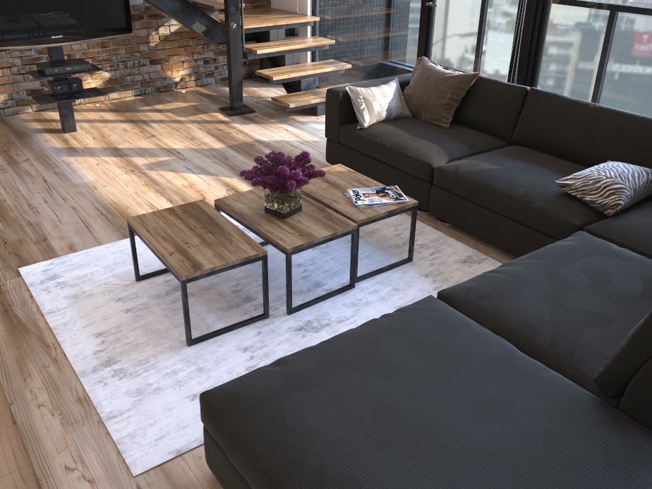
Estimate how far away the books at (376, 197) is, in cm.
320.6
